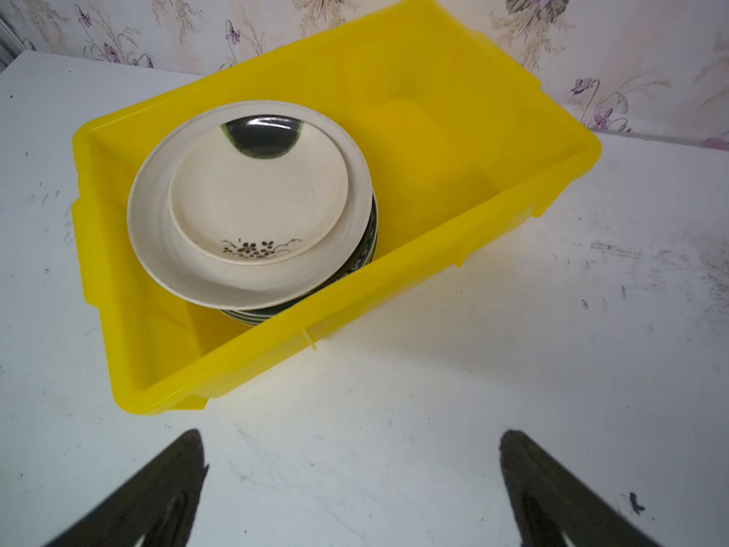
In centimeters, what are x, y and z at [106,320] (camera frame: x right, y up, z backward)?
(-16.0, -2.7, -18.2)

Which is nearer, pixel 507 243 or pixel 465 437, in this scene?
pixel 465 437

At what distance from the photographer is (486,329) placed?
28.1cm

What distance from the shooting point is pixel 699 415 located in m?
0.25

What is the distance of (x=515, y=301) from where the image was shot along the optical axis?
11.47 inches

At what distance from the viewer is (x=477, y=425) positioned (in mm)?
250

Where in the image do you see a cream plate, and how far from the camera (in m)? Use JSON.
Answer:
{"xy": [256, 199], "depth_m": 0.271}

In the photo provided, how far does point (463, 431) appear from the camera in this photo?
248 millimetres

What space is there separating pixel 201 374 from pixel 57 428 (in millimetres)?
194

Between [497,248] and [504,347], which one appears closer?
[504,347]

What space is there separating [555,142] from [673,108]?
0.837 feet

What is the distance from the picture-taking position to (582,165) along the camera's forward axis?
233 millimetres

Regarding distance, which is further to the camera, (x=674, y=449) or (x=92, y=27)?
(x=92, y=27)

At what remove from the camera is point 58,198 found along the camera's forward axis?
34.2 cm

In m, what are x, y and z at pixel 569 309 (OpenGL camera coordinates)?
(0.185, -0.030, -0.288)

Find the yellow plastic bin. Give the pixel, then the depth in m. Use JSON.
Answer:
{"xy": [427, 119], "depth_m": 0.378}

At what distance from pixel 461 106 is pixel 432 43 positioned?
70 millimetres

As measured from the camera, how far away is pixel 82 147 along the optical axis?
0.785 feet

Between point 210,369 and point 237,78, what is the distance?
0.25 meters
